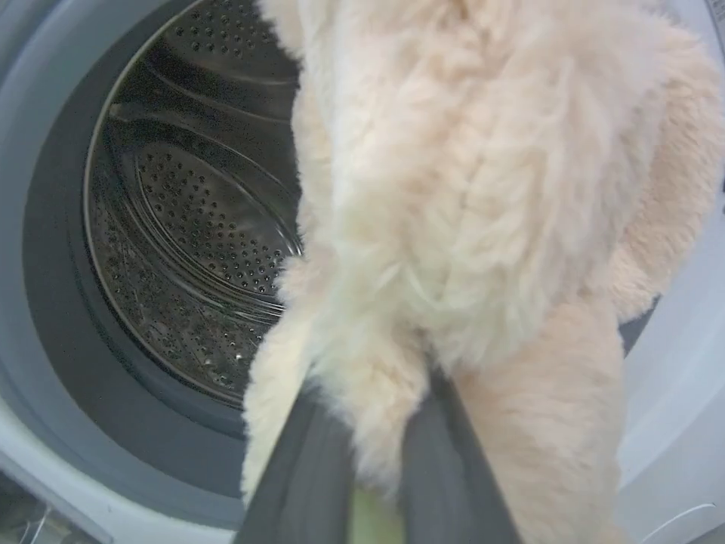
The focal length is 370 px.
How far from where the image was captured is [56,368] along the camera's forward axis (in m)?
0.163

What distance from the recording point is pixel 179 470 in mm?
211

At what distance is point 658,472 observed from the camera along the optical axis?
268mm

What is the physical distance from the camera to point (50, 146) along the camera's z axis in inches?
5.17

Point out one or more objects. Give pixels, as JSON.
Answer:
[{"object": "plush toy", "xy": [493, 196]}, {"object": "steel drum", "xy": [192, 227]}]

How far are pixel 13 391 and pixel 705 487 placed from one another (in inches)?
19.98

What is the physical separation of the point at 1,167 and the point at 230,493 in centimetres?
19.6

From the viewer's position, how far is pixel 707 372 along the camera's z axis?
238mm

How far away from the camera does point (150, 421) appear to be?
0.218 meters

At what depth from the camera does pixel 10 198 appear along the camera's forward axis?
0.127 metres

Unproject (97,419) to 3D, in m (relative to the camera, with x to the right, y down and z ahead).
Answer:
(-0.126, 0.070, 0.181)

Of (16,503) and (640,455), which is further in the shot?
(640,455)

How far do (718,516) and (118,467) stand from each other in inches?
22.23

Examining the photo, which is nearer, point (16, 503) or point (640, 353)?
point (16, 503)

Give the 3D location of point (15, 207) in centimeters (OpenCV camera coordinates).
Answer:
(-12.0, -2.2, 12.9)

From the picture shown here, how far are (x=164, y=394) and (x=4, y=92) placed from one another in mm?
194

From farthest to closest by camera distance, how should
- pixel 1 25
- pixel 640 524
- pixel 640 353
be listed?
pixel 640 524 → pixel 640 353 → pixel 1 25

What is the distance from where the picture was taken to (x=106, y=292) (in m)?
0.235
